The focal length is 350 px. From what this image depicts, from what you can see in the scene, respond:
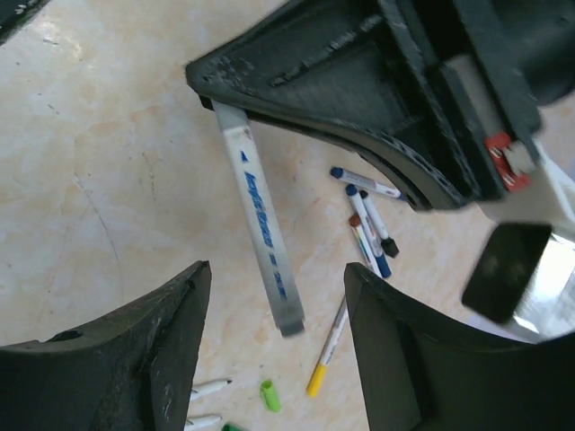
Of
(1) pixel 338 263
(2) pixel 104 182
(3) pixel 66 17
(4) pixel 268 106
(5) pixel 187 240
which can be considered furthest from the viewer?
(1) pixel 338 263

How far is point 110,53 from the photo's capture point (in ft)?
0.63

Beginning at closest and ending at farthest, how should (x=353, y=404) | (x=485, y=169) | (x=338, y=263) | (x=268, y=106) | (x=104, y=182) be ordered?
(x=485, y=169), (x=268, y=106), (x=104, y=182), (x=338, y=263), (x=353, y=404)

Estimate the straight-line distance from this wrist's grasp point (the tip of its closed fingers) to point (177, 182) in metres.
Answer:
0.12

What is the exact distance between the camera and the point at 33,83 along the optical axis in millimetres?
178

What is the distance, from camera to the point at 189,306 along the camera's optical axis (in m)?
0.11

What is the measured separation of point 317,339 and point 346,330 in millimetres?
45

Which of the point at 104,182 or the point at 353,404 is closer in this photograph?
the point at 104,182

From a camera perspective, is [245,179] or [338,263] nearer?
[245,179]

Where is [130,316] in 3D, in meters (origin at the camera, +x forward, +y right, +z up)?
(0.086, -0.039, -0.024)

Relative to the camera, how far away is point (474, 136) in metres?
0.12

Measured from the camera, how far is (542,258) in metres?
0.12

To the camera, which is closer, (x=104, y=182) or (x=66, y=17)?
(x=66, y=17)

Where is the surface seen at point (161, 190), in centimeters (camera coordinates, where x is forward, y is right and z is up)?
(23.5, -8.4, 1.8)

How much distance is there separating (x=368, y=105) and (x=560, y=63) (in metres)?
0.07

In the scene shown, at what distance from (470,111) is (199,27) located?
174 millimetres

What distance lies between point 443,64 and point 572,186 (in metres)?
0.06

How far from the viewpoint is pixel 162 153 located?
0.746 feet

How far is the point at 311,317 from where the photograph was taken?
1.218 feet

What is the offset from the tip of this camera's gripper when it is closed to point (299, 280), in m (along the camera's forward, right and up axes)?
(0.193, 0.016, -0.040)

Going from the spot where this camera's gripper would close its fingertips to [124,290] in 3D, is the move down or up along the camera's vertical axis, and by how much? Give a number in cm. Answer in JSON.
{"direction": "down", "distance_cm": 3.0}

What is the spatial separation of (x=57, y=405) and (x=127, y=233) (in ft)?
0.63

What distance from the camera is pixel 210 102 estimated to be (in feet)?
0.51

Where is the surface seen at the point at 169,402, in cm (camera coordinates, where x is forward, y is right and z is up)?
(9.3, -3.1, -4.9)

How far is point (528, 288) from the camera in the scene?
12.4 centimetres

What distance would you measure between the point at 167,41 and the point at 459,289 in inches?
21.85

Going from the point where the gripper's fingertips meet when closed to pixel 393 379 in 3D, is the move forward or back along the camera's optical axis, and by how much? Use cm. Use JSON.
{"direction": "back", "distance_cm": 6.5}
